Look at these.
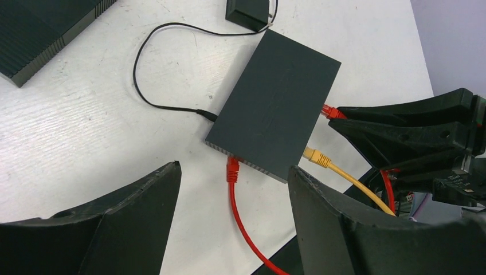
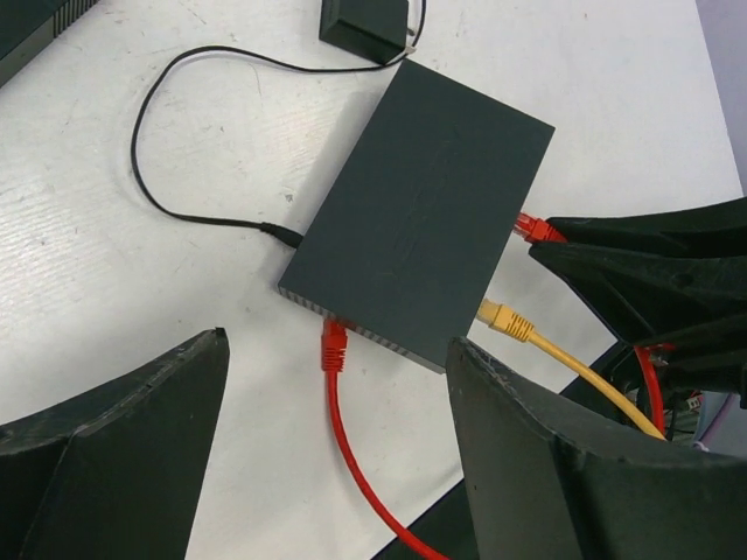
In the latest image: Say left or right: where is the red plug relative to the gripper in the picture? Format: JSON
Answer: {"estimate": "right"}
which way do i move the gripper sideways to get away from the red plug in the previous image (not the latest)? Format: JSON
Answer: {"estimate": "left"}
